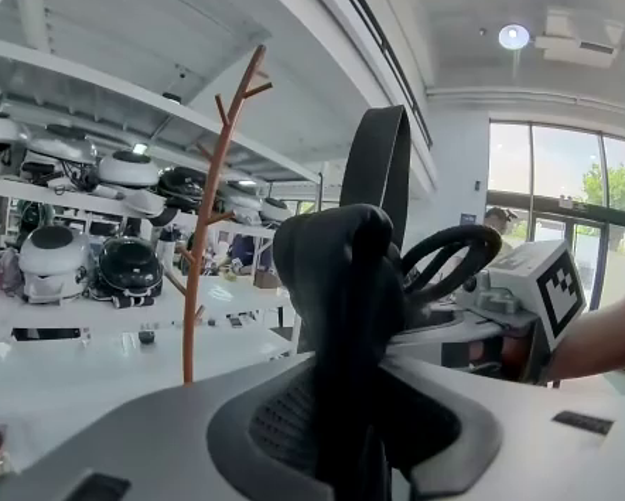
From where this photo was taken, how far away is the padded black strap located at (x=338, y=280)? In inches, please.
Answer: 3.5 inches
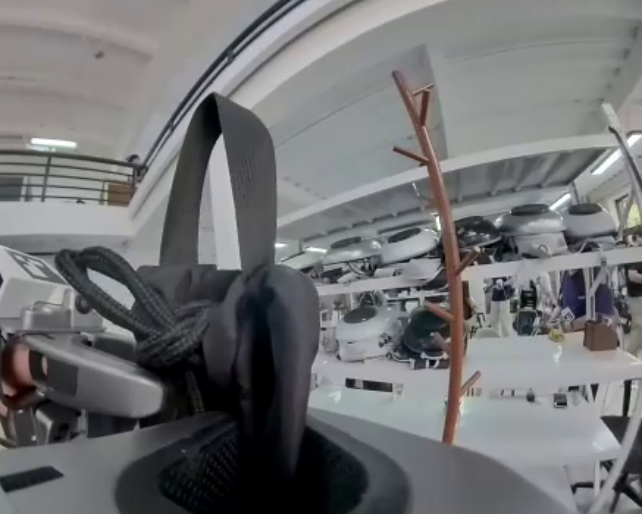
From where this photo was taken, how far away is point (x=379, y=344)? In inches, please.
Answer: 45.5 inches
